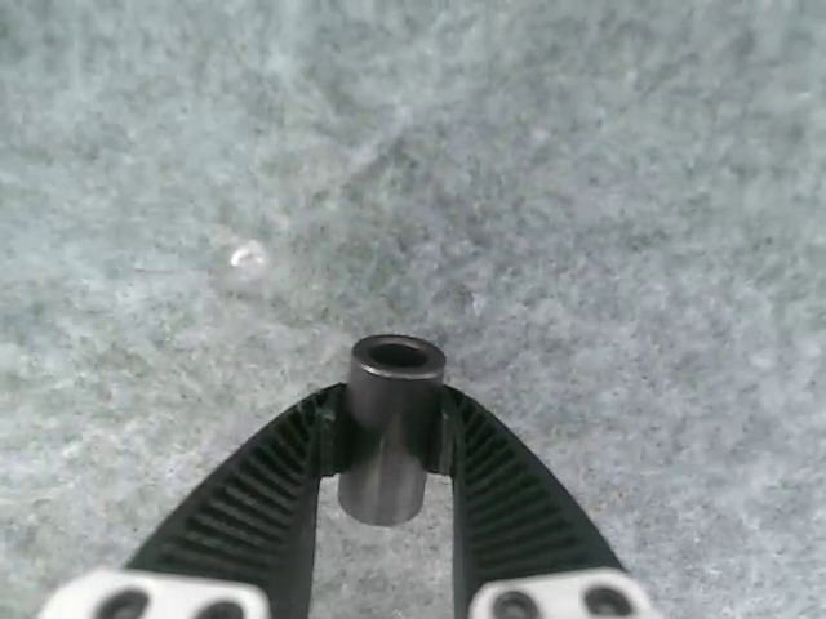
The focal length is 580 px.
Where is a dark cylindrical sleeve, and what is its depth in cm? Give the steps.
Position in the image: (390, 440)
Edges: (386, 525), (401, 336)
Size in the image = sqrt((401 - 386)**2 + (525 - 336)**2) = 190 px
Real size ~ 3.9 cm
Depth = focal length * real size / size in the image = 580 * 3.9 / 190 = 11.9 cm
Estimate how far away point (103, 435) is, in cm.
13.7
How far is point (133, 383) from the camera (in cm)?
13.3
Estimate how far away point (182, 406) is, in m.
0.134
